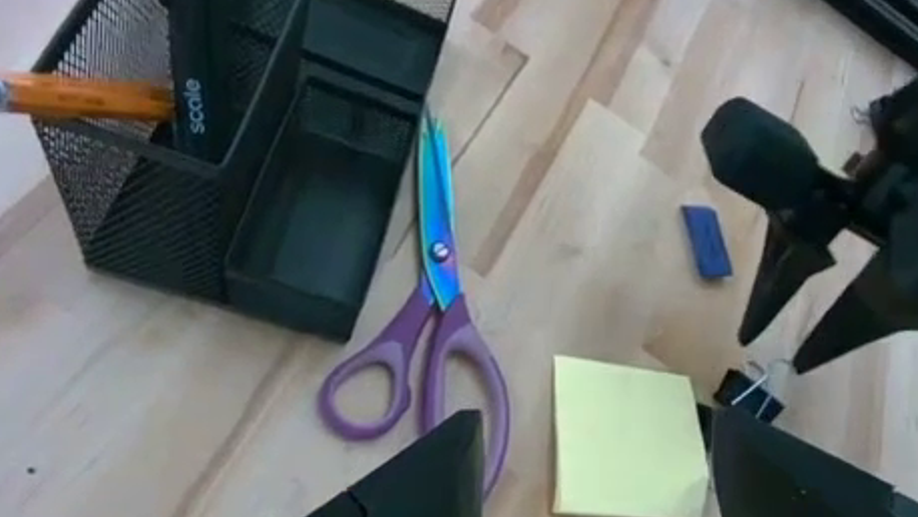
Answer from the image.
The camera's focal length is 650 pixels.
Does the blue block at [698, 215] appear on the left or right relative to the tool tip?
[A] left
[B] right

B

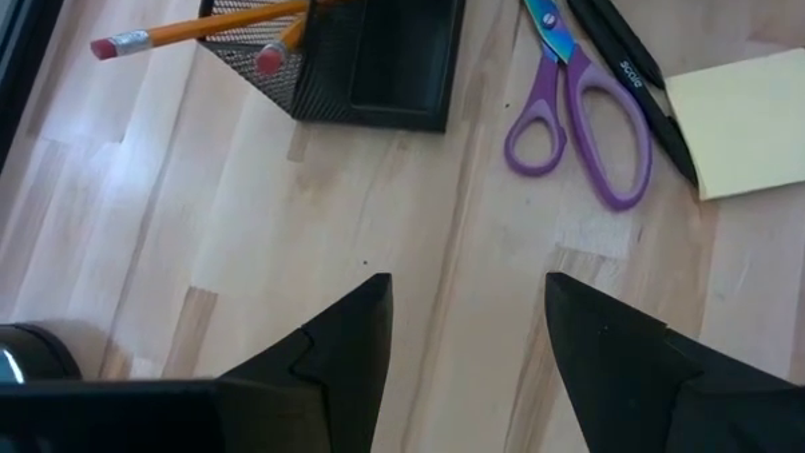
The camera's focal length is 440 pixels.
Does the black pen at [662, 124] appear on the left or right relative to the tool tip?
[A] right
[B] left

A

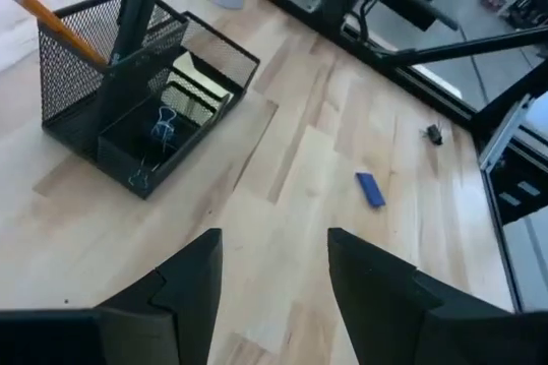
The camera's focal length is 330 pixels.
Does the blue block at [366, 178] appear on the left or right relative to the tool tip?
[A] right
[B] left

A

